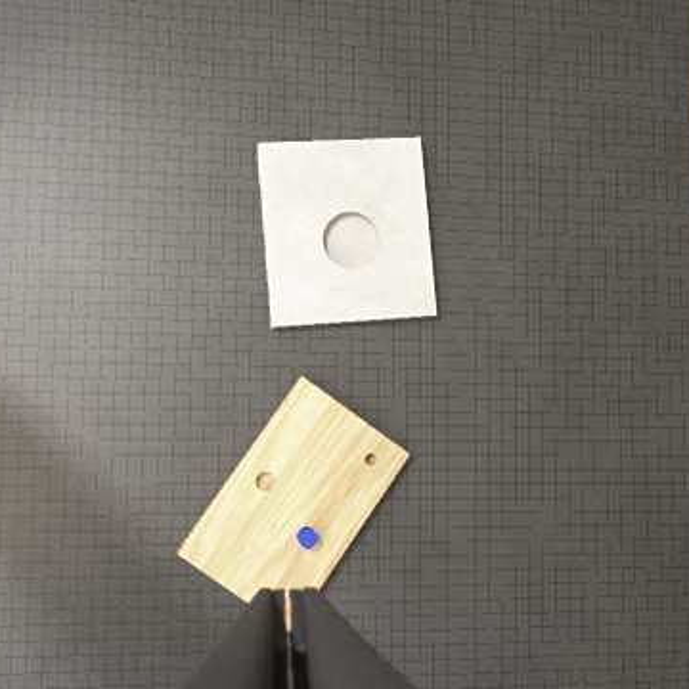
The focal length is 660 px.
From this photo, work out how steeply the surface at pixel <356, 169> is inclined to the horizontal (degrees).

0°

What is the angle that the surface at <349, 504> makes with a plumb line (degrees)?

90°

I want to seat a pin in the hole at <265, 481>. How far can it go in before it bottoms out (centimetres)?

0.7 cm

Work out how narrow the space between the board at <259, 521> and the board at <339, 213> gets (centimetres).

3.5 cm

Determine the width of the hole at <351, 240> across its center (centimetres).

4.1 cm

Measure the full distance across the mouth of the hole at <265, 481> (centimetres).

1.3 cm

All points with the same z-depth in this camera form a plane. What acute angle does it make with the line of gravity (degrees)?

78°

